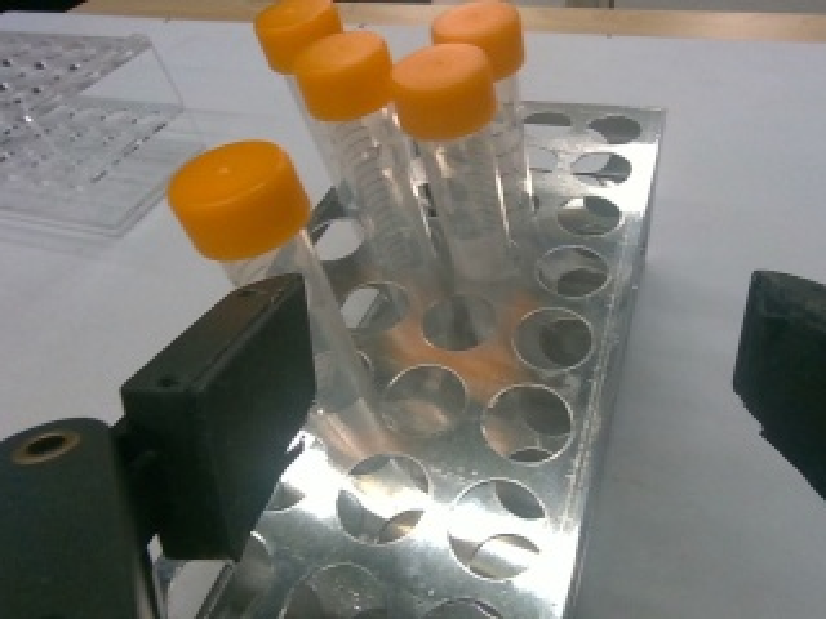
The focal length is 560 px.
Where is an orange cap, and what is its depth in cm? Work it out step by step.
Pixel: (236, 197)
Edge pixels: (184, 228), (293, 173)
Size in pixels = sqrt((293 - 184)^2 + (228 - 173)^2) = 122 px
True size ≈ 1.9 cm
Distance from the camera = focal length * true size / size in pixels = 560 * 1.9 / 122 = 8.7 cm
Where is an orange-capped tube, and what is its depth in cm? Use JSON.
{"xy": [285, 32], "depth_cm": 13.2}
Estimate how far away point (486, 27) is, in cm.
12.3
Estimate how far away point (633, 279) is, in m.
0.146
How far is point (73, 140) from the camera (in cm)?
27.1
